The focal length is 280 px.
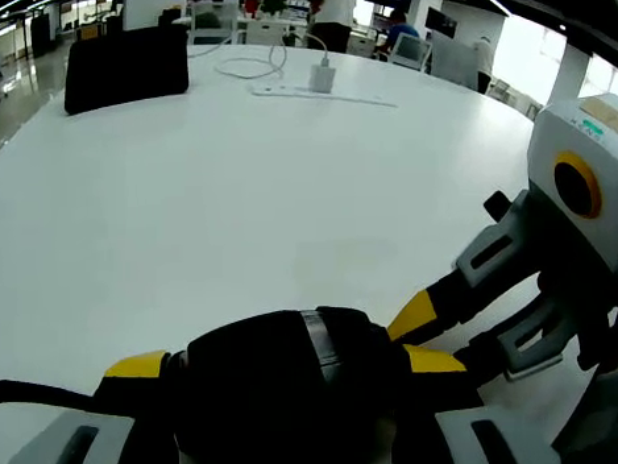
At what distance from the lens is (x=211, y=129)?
315mm

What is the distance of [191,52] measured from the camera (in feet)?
2.197

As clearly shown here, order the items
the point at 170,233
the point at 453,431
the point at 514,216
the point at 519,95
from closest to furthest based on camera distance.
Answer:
the point at 453,431
the point at 514,216
the point at 170,233
the point at 519,95

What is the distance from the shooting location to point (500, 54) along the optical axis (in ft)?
12.334

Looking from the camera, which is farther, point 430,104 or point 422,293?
point 430,104

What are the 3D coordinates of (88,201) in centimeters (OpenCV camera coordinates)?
(-19.9, -2.5, 19.6)

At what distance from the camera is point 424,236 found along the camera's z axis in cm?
24.3

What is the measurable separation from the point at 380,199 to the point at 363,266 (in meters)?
0.091

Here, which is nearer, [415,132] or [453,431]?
[453,431]

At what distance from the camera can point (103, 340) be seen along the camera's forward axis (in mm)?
125

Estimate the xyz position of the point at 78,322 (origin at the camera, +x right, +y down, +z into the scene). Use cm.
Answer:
(-14.4, 6.0, 12.6)

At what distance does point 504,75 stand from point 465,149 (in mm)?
5691

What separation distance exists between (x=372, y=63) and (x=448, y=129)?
604 millimetres

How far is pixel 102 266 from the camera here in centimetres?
15.8

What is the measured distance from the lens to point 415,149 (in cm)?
37.9

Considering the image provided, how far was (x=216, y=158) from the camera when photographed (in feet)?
0.891

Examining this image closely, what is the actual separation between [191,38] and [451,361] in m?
3.108

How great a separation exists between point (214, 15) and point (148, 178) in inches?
113.33

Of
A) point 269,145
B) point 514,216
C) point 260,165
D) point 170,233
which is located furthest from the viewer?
point 269,145

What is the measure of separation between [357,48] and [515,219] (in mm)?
3558

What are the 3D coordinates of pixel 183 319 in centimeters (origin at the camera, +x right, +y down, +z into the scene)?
(-7.4, 5.3, 15.0)

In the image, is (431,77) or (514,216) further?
(431,77)

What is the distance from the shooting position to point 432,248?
0.234 metres
